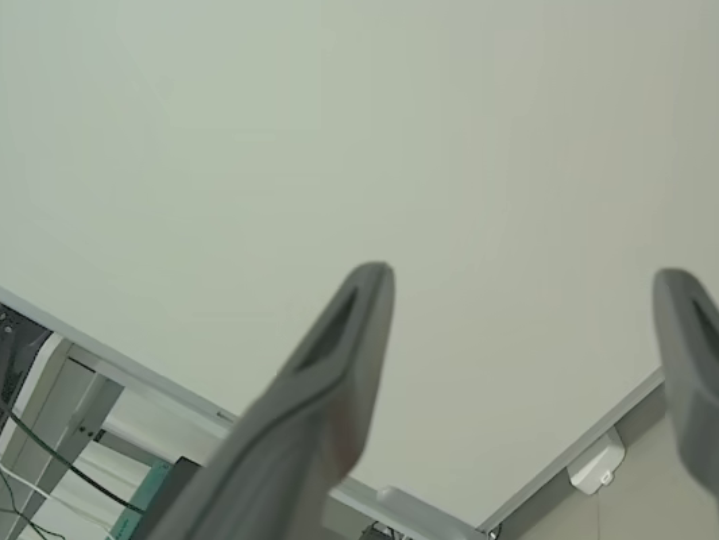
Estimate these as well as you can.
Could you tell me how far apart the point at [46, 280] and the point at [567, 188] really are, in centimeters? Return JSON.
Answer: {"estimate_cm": 66.9}
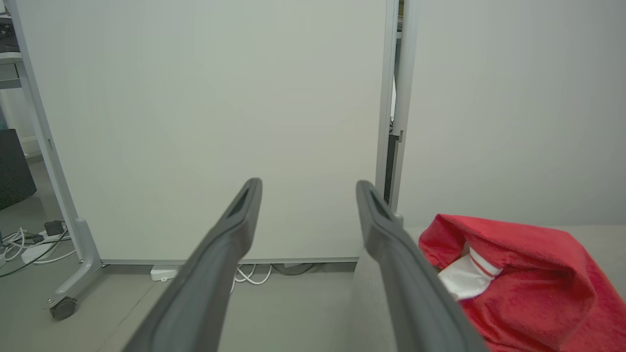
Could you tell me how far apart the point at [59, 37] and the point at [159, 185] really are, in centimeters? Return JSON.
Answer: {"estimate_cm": 45.8}
